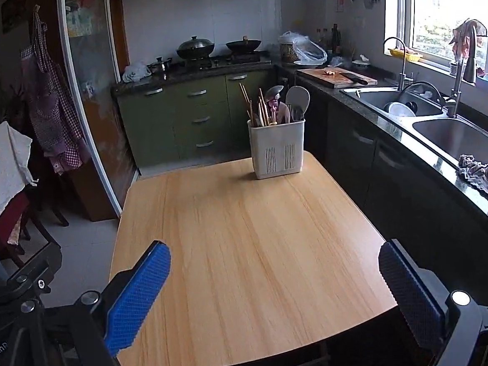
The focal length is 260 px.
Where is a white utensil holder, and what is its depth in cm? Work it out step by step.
Pixel: (277, 148)
Opposite edges: (251, 150), (303, 149)
Size in pixels = √((303 − 251)² + (150 − 149)²) = 52 px
Real size ≈ 14.3 cm
Distance from the camera = focal length × real size / size in pixels = 260 × 14.3 / 52 = 71.5 cm
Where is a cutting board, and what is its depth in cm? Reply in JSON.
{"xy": [339, 80], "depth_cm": 125.6}
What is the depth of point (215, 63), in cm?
195.7
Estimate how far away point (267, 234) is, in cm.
55.0
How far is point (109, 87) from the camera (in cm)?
159.3
